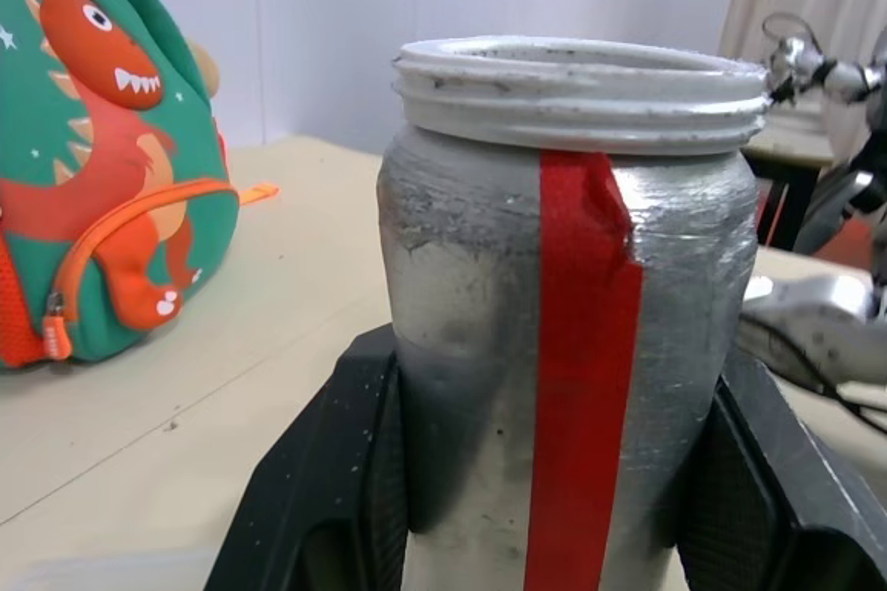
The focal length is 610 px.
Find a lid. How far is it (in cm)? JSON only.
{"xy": [530, 92], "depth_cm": 5.7}
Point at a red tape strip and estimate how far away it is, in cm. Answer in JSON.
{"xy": [591, 281], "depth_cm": 5.9}
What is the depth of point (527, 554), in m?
0.07
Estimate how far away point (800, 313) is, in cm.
33.6
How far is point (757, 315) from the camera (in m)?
0.35
